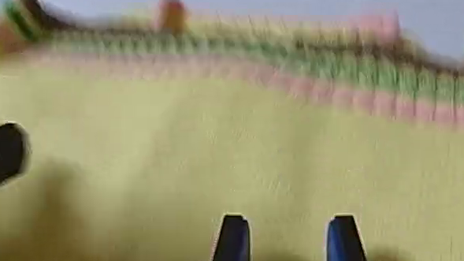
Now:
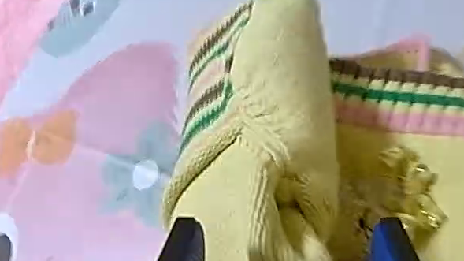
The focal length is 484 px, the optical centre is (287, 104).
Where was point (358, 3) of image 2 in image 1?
[326, 10]
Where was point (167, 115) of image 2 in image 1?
hidden
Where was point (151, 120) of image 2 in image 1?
hidden
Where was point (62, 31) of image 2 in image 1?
out of view
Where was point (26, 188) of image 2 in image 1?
out of view
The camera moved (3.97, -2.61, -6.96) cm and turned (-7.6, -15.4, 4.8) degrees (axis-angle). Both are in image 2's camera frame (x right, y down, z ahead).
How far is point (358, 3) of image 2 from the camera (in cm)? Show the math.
In image 1: (326, 10)
Lens distortion: small
Corrected for the turn = (326, 10) rotated by (7.6, 15.4, -4.8) degrees = (455, -76)
Disparity in x = 455 - 358 = 97 px
Pixels from centre = 455 - 287 = 168 px
Depth = (focal length × move right - pixels from centre × move ahead) / disparity = (484 × 3.97 - 168 × (-6.96)) / 97 = (1921.48 - (-1169.28)) / 97 = 3090.76 / 97 = 31.9 cm
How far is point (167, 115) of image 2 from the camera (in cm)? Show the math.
In image 1: hidden, so can't triangulate
Depth ≈ 32.8 cm
